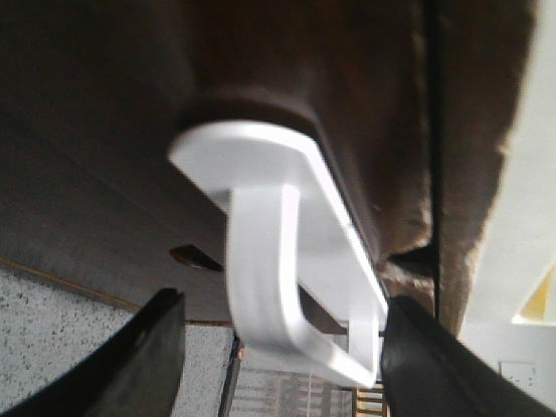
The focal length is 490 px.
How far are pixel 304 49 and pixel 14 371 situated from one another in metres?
0.246

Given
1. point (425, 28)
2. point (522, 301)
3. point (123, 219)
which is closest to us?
point (425, 28)

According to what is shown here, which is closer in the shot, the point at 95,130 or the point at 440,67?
the point at 440,67

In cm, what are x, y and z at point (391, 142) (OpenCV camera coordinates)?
(2.6, -1.5, 11.0)

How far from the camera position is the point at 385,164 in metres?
0.120

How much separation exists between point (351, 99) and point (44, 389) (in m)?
0.071

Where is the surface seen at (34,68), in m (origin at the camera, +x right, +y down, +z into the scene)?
(-0.046, -0.026, 0.094)

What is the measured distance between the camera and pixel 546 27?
0.257 feet

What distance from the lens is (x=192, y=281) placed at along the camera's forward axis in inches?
8.98

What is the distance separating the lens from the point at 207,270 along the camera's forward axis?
21.0 centimetres

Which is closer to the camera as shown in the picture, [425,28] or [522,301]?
[425,28]

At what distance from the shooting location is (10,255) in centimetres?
20.7

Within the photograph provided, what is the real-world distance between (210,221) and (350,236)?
0.045m

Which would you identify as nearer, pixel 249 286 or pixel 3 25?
pixel 3 25

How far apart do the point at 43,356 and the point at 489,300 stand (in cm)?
23.1

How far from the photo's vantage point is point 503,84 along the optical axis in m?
0.091

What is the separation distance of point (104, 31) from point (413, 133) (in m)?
0.064

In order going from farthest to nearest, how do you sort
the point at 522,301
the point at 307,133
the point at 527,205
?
the point at 522,301 > the point at 527,205 > the point at 307,133

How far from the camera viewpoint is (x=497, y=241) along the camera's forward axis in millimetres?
163

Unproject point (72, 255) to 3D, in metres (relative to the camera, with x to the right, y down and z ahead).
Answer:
(-0.081, 0.019, 0.201)

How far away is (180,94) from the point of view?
9.8cm

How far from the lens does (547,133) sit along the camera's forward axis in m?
0.105

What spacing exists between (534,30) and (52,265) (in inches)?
7.82
